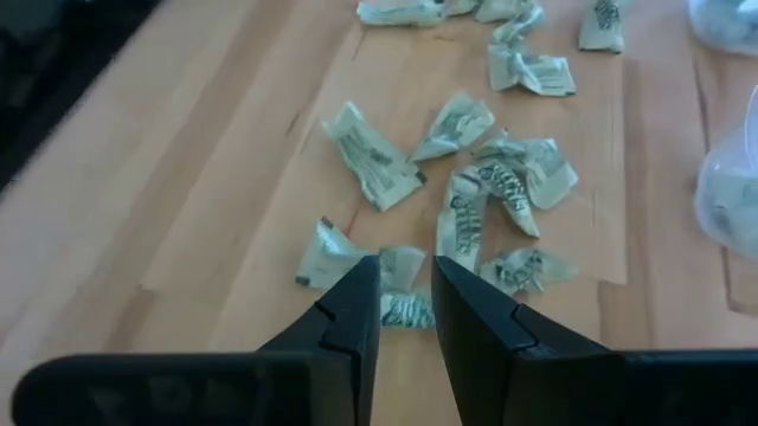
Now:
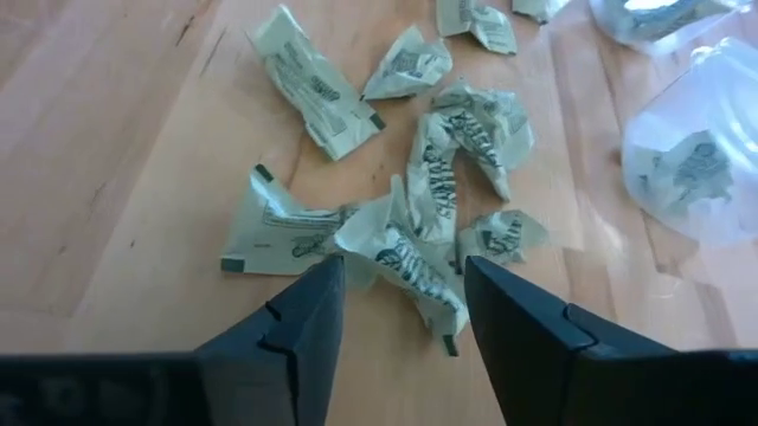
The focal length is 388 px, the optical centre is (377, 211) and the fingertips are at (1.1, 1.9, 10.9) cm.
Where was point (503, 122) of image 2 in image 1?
[536, 168]
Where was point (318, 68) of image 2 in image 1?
[373, 142]
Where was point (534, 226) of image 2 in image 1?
[556, 261]
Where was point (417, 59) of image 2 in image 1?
[457, 122]
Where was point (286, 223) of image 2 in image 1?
[340, 257]
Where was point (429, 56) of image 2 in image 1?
[469, 117]
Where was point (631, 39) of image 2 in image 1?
[745, 46]
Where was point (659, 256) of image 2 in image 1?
[735, 294]
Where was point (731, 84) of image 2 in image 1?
out of view
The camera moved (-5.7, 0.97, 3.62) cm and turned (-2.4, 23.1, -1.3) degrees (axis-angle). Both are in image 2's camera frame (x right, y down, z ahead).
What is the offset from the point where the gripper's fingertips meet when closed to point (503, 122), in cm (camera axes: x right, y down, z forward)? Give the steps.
In image 1: (536, 168)
Lens distortion: small
Corrected for the turn = (536, 168) rotated by (2.4, -23.1, 1.3) degrees = (373, 157)
Disparity in x = 373 - 503 = -130 px
Pixels from centre = 373 - 377 = -4 px
Depth = (focal length × move right - pixels from centre × move ahead) / disparity = (388 × (-5.7) - (-4) × 3.62) / (-130) = (-2211.6 - (-14.48)) / (-130) = -2197.12 / (-130) = 16.9 cm
Right of the camera = (x - centre x) × depth / focal length = (503 - 377) × 16.9 / 388 = 5.5 cm
Down from the camera = (y - centre y) × depth / focal length = (122 - 211) × 16.9 / 388 = -3.9 cm
Offset = (right, down, depth) - fingertips = (5.5, -3.9, 16.9) - (1.1, 1.9, 10.9) = (4.4, -5.8, 6.0) cm
Would closing now pinch that exact spot? no
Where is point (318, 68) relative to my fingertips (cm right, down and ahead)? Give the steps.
In image 1: (373, 142)
Lens distortion: small
Corrected for the turn = (373, 142) rotated by (2.4, -23.1, 1.3) degrees = (208, 116)
Disparity in x = 208 - 318 = -110 px
Pixels from centre = 208 - 377 = -169 px
Depth = (focal length × move right - pixels from centre × move ahead) / disparity = (388 × (-5.7) - (-169) × 3.62) / (-110) = (-2211.6 - (-611.78)) / (-110) = -1599.82 / (-110) = 14.5 cm
Right of the camera = (x - centre x) × depth / focal length = (318 - 377) × 14.5 / 388 = -2.2 cm
Down from the camera = (y - centre y) × depth / focal length = (68 - 211) × 14.5 / 388 = -5.3 cm
Offset = (right, down, depth) - fingertips = (-2.2, -5.3, 14.5) - (1.1, 1.9, 10.9) = (-3.3, -7.2, 3.6) cm
Would closing now pinch that exact spot? no
